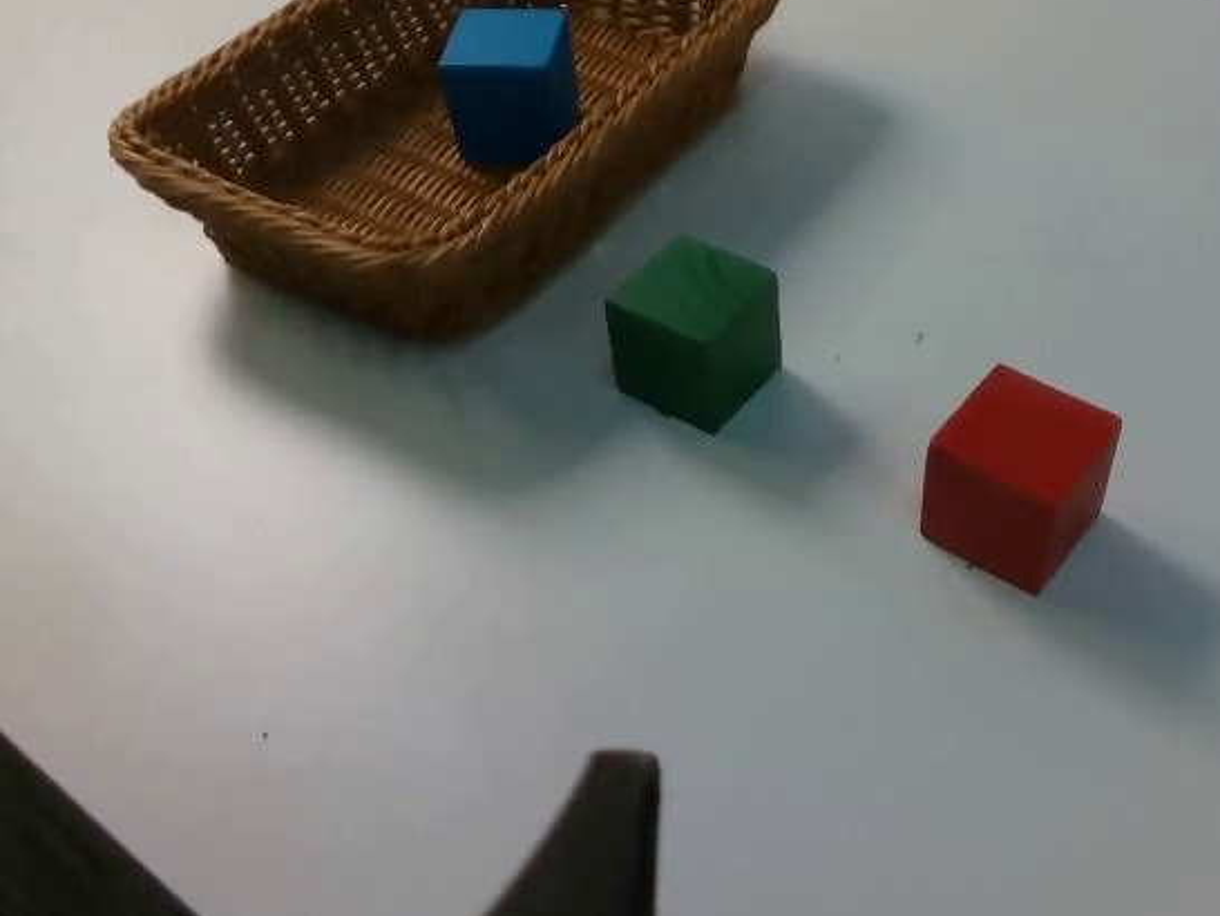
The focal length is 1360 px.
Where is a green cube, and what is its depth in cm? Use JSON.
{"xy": [693, 322], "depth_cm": 51.6}
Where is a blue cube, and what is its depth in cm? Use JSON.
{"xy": [508, 65], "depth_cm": 61.7}
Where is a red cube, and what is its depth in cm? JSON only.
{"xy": [1020, 459], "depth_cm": 46.4}
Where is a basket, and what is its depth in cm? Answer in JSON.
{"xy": [305, 144], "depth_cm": 66.7}
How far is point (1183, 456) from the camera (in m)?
0.53
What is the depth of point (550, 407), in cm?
56.3
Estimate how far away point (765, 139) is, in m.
0.68
